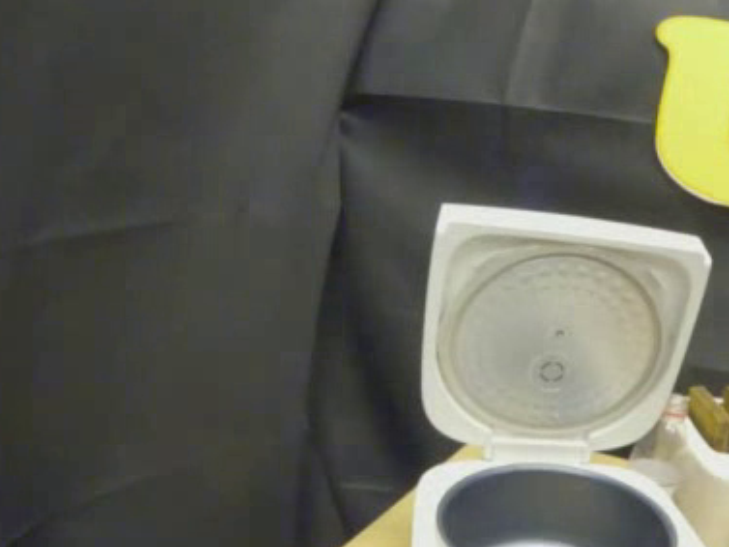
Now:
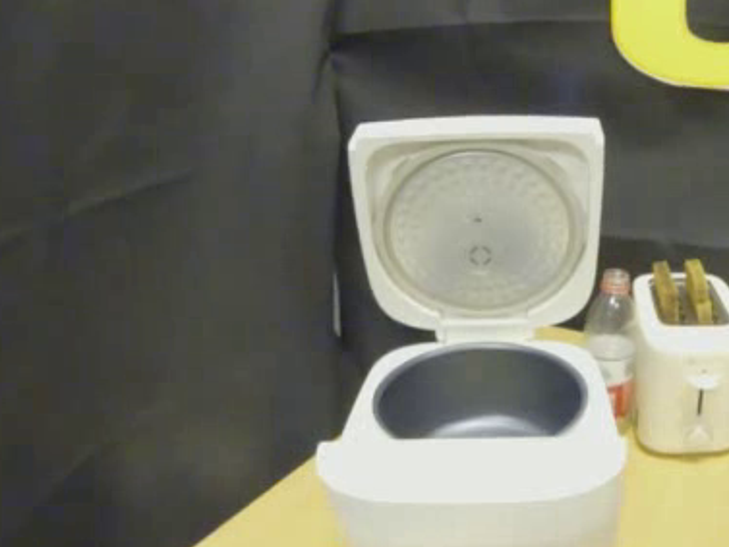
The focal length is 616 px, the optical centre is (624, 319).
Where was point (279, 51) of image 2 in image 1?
[294, 101]
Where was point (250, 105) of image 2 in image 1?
[254, 155]
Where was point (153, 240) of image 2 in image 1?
[128, 291]
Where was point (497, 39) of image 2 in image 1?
[530, 127]
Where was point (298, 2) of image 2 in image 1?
[323, 51]
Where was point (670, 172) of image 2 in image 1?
hidden
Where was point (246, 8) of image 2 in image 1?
[271, 46]
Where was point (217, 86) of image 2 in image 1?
[225, 127]
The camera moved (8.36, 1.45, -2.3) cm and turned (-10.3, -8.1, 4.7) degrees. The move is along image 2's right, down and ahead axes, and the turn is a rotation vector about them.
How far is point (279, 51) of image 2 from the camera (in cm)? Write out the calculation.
Same point in image 1: (294, 101)
Lens distortion: too large to triangulate
Depth: about 46.3 cm
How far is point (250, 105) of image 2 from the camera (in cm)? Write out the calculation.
Same point in image 1: (254, 155)
Lens distortion: too large to triangulate
Depth: about 45.6 cm
